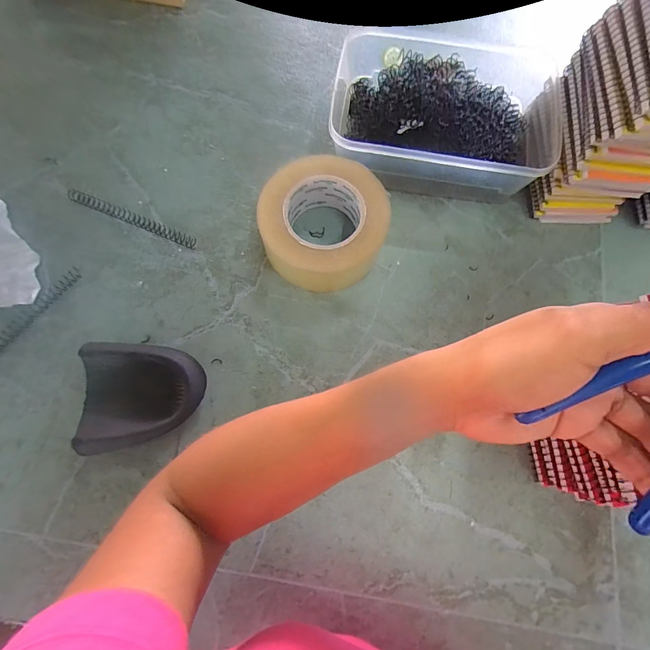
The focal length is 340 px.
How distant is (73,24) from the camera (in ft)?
1.521

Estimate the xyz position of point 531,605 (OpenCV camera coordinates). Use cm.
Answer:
(18.2, 24.7, 30.2)

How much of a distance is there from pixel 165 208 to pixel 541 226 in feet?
1.443

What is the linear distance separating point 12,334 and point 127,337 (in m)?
0.129

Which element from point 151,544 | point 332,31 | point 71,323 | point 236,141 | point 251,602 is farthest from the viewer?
point 332,31

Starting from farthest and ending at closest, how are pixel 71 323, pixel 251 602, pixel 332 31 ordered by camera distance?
1. pixel 332 31
2. pixel 71 323
3. pixel 251 602

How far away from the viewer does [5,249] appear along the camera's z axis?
39.6 centimetres

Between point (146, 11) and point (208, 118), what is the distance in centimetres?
21.3

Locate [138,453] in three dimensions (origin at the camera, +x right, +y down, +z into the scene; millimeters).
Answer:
(-180, 124, 332)

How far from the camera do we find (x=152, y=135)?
0.429 metres

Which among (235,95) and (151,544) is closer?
(151,544)

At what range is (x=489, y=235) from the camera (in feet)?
1.297

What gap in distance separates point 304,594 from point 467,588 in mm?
144

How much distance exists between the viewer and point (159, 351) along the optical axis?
34.0 cm

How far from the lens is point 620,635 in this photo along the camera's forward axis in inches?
11.76

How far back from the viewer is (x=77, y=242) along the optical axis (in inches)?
15.80

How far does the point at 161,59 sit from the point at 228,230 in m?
0.288

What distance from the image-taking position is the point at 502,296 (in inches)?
14.60

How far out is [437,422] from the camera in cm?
18.0

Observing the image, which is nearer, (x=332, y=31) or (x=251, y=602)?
(x=251, y=602)

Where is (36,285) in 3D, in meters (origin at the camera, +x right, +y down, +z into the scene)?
(-0.316, -0.043, 0.377)

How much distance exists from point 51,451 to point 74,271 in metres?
0.188

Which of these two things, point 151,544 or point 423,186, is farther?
point 423,186
